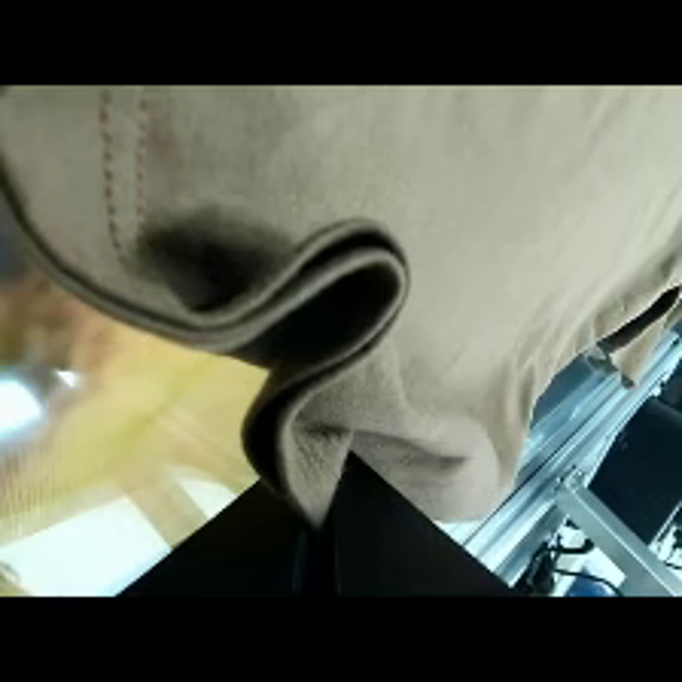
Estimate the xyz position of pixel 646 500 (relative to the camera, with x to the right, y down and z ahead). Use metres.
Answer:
(0.290, 0.131, 0.644)

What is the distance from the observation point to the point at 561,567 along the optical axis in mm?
714

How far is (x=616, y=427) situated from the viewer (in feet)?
2.035

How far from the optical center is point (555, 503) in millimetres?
534

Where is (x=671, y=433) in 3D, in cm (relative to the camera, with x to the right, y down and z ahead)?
(31.1, 7.1, 64.3)

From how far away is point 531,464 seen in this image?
0.511m

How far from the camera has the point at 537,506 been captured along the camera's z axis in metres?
0.516

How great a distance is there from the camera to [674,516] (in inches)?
25.31

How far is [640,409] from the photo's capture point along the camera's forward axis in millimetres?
661

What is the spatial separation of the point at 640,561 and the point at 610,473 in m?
0.182

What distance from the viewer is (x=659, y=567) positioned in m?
0.491

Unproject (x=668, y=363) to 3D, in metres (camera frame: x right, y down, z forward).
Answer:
(0.356, 0.011, 0.742)

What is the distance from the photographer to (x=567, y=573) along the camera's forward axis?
0.701 meters
